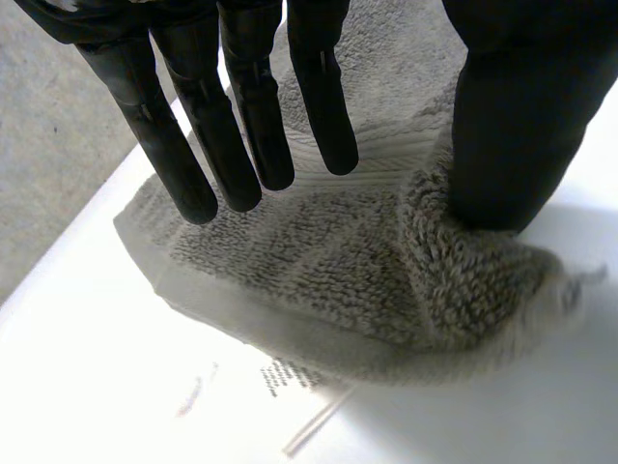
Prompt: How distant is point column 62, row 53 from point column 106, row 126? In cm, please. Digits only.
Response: 11.4

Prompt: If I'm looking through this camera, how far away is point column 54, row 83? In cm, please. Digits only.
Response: 56.5

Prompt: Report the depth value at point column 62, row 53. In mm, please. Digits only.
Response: 564

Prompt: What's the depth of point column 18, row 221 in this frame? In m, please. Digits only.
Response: 0.570

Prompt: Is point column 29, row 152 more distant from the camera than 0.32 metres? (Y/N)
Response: Y

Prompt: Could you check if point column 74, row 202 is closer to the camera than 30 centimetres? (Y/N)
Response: N

